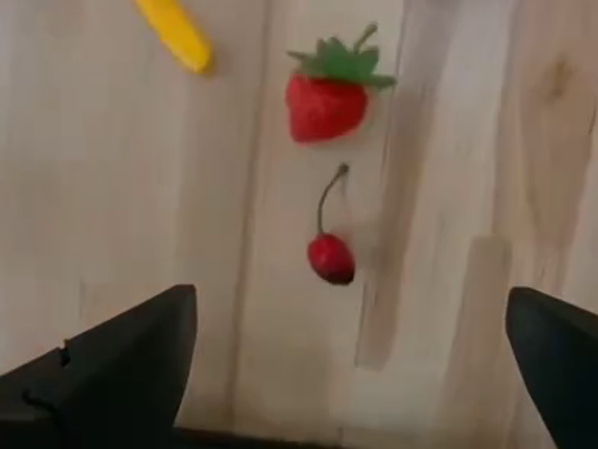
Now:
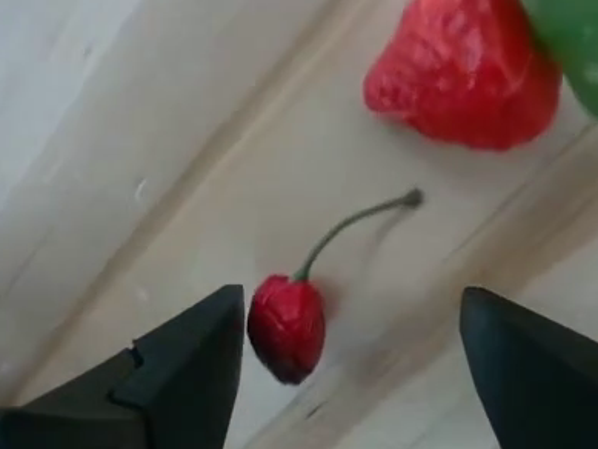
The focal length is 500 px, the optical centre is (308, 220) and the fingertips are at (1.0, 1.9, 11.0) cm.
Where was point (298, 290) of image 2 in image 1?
[322, 235]
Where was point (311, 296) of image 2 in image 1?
[331, 239]
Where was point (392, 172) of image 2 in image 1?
[326, 163]
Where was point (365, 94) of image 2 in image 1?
[292, 140]
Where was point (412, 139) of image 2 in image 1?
[324, 144]
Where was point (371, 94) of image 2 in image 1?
[294, 138]
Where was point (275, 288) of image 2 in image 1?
[312, 246]
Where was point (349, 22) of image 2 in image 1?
[268, 116]
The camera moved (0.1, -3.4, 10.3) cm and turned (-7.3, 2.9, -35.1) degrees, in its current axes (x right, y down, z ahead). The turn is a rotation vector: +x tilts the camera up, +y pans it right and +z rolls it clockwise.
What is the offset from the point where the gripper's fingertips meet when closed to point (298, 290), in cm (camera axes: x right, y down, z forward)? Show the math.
Match in image 1: (322, 235)
Lens distortion: small
Corrected for the turn = (322, 235) rotated by (7.3, -2.9, 35.1) degrees = (306, 173)
Shift in y = 173 − 290 = -117 px
Pixels from centre = 173 − 220 = -47 px
Depth = (focal length × move down − pixels from centre × move ahead) ÷ shift = (500 × (-3.4) − (-47) × 10.3) ÷ (-117) = (-1700 − (-484.1)) ÷ (-117) = -1215.9 ÷ (-117) = 10.4 cm
Right of the camera = (x − centre x) × depth ÷ focal length = (298 − 308) × 10.4 ÷ 500 = -0.2 cm
Down from the camera = (y − centre y) × depth ÷ focal length = (290 − 220) × 10.4 ÷ 500 = 1.5 cm
Offset = (right, down, depth) − fingertips = (-0.2, 1.5, 10.4) − (1.0, 1.9, 11.0) = (-1.2, -0.4, -0.6) cm
Between the fingers? yes
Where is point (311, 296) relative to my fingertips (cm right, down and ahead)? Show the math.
Match in image 1: (331, 239)
Lens distortion: small
Corrected for the turn = (331, 239) rotated by (7.3, -2.9, 35.1) degrees = (311, 181)
Shift in y = 181 − 296 = -115 px
Pixels from centre = 181 − 220 = -39 px
Depth = (focal length × move down − pixels from centre × move ahead) ÷ shift = (500 × (-3.4) − (-39) × 10.3) ÷ (-115) = (-1700 − (-401.7)) ÷ (-115) = -1298.3 ÷ (-115) = 11.3 cm
Right of the camera = (x − centre x) × depth ÷ focal length = (311 − 308) × 11.3 ÷ 500 = 0.1 cm
Down from the camera = (y − centre y) × depth ÷ focal length = (296 − 220) × 11.3 ÷ 500 = 1.7 cm
Offset = (right, down, depth) − fingertips = (0.1, 1.7, 11.3) − (1.0, 1.9, 11.0) = (-0.9, -0.2, 0.3) cm
Between the fingers? yes
